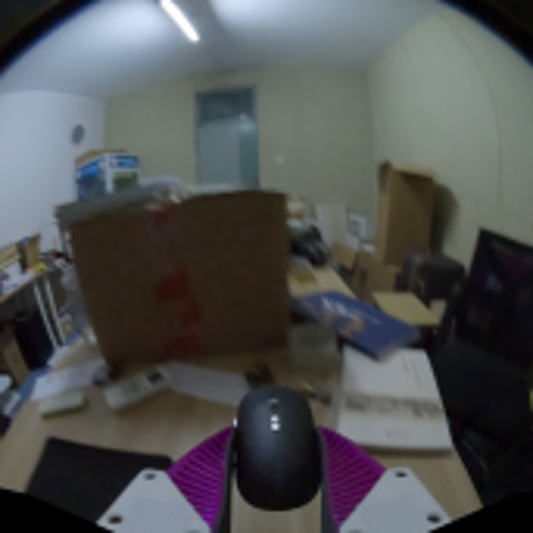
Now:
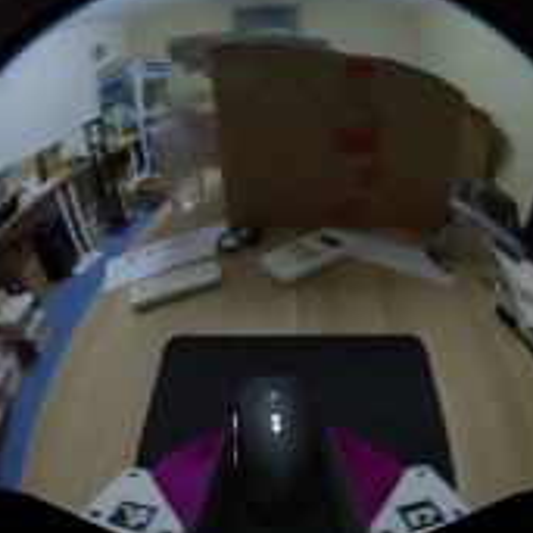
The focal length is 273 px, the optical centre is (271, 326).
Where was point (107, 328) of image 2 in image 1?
[27, 425]
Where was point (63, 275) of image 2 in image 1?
[39, 365]
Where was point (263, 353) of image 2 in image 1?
[81, 454]
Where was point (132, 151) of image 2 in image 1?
hidden
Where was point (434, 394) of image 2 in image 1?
hidden
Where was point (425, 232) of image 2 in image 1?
[265, 351]
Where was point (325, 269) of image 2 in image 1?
[146, 400]
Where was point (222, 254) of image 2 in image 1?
[93, 384]
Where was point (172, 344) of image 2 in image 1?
[50, 442]
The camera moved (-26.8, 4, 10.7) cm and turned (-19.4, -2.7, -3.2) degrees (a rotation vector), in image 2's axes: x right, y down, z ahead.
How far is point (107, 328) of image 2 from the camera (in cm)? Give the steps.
Match in image 1: (27, 425)
Lens distortion: too large to triangulate
Depth ≈ 28.5 cm
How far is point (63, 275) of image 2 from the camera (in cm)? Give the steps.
Match in image 1: (39, 365)
Lens distortion: too large to triangulate
Depth ≈ 160.4 cm
